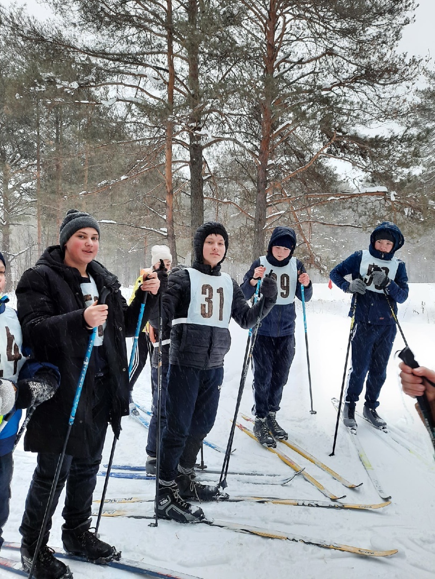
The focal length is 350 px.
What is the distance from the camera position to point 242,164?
9.71 meters

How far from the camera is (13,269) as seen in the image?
65.5ft

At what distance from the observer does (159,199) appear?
34.1 ft

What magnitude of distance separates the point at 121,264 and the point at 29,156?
23425 mm

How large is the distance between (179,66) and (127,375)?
28.2ft

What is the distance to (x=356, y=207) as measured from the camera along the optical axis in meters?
9.32

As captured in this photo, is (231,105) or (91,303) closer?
(91,303)

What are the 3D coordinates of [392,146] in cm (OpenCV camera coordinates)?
(405, -332, 814)

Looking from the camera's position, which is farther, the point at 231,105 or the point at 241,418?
the point at 231,105

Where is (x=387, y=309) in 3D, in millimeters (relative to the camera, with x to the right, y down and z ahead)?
(1986, 229, 4102)

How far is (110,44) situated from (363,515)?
964 cm

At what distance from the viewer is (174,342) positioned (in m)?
2.69

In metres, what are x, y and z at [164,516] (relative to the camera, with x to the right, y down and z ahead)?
(-0.38, 1.63, 2.52)

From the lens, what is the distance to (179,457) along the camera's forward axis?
259cm

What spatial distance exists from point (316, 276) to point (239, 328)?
40371 millimetres

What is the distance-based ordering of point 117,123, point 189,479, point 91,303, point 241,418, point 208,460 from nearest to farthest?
point 91,303 < point 189,479 < point 208,460 < point 241,418 < point 117,123

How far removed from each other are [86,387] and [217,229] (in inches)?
61.1

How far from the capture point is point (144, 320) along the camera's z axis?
2.36 metres

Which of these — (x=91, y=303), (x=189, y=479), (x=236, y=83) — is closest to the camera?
(x=91, y=303)

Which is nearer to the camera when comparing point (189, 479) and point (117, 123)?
point (189, 479)

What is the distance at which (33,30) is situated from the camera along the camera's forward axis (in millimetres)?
7422

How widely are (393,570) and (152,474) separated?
1.98 metres

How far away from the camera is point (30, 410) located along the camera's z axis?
1847 mm
